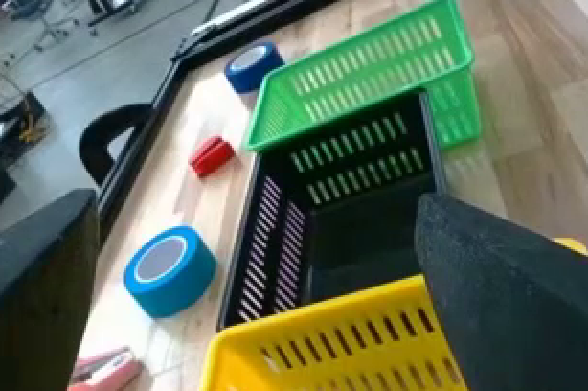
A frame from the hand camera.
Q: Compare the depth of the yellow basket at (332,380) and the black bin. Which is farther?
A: the black bin
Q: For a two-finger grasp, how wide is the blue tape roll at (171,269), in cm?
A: ~5.6 cm
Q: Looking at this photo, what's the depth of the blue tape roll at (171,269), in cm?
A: ~40.9 cm
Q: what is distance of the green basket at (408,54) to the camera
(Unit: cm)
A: ~46.0 cm
